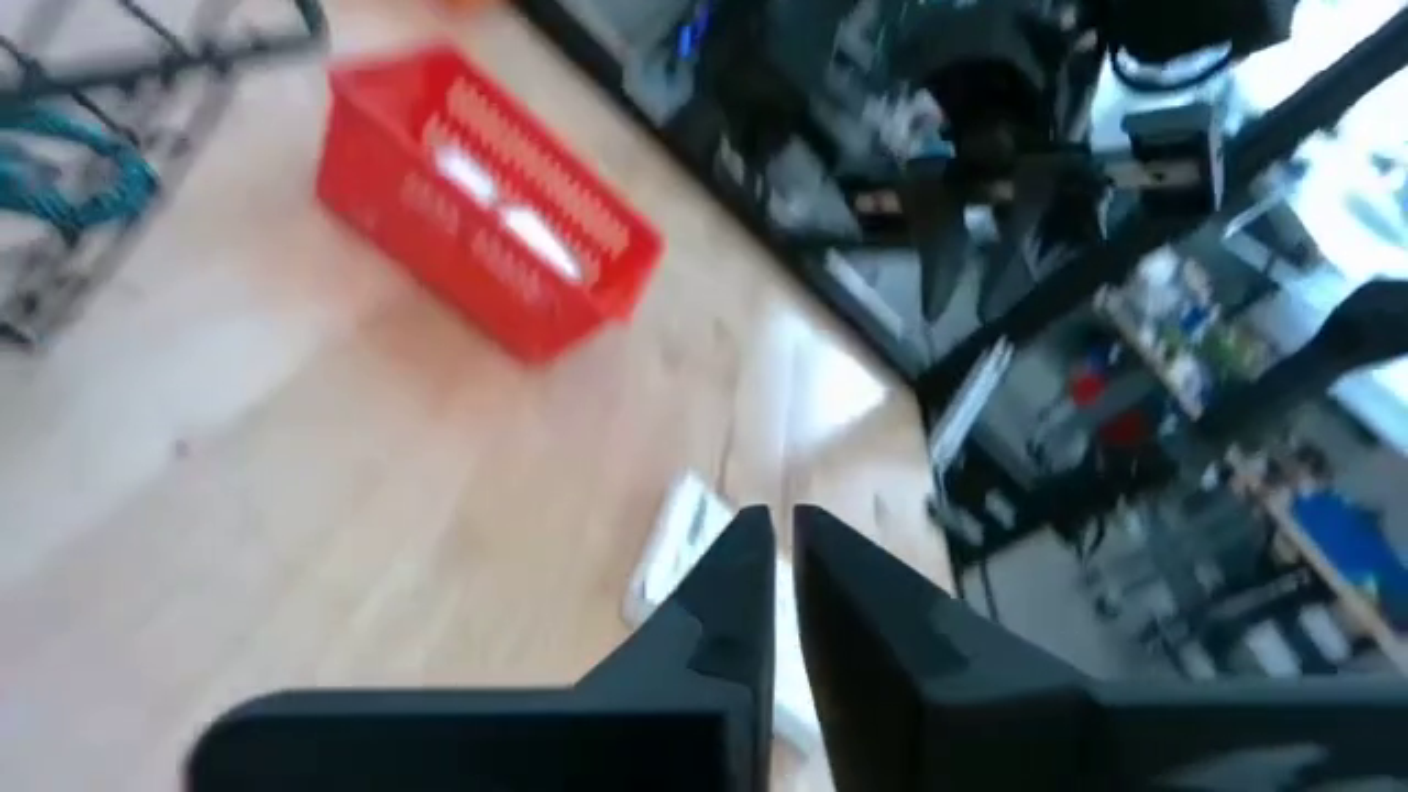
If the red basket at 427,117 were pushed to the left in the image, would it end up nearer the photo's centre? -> no
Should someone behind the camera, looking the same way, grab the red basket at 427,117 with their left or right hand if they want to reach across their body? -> right
